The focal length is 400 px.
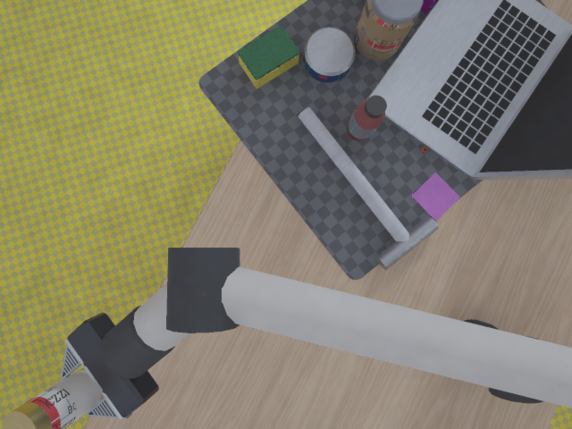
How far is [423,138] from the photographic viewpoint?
2.220 ft

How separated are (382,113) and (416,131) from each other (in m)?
0.130

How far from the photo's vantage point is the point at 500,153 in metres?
0.652

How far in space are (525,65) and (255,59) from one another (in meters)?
0.467

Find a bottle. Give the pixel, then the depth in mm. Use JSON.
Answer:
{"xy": [366, 118], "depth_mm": 594}

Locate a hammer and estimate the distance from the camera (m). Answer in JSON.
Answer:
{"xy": [370, 196], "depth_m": 0.650}

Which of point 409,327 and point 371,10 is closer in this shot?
point 409,327

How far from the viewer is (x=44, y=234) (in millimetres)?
1459

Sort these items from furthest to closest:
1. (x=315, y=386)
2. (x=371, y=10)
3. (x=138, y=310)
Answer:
(x=315, y=386)
(x=371, y=10)
(x=138, y=310)

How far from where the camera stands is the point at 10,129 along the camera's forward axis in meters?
1.490

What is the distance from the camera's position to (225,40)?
1.556 m

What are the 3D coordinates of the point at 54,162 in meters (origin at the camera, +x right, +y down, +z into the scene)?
(-0.858, -0.193, 1.485)

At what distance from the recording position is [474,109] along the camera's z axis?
684 mm

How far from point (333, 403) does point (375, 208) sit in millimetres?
320

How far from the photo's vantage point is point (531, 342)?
1.155ft

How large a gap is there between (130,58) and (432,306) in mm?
1418

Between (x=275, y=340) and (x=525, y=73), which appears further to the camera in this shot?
(x=525, y=73)

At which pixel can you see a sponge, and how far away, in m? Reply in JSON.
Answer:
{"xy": [268, 56], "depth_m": 0.651}

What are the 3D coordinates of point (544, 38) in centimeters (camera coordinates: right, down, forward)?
(45.2, -30.7, 70.2)

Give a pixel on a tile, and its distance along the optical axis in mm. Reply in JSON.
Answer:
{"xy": [435, 197], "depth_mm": 678}

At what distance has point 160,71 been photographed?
1534mm
